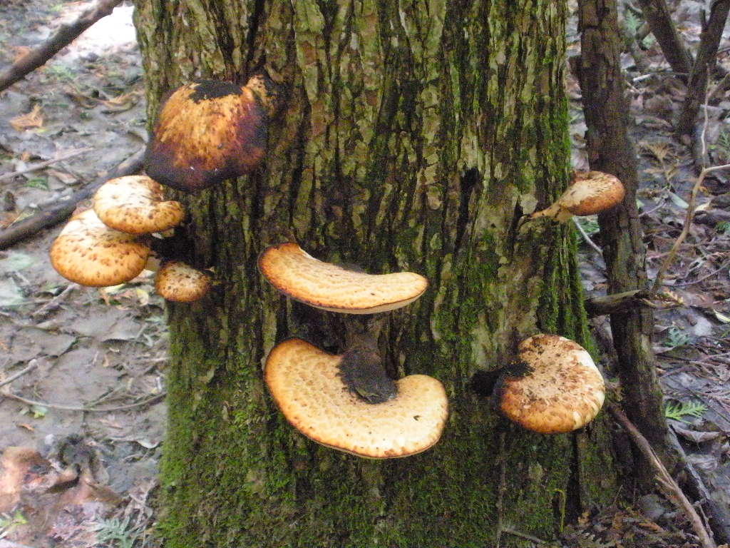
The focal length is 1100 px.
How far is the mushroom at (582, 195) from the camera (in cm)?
120.0
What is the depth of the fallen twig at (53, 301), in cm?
195.9
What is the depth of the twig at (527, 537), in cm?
143.9
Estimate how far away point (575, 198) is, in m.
1.18
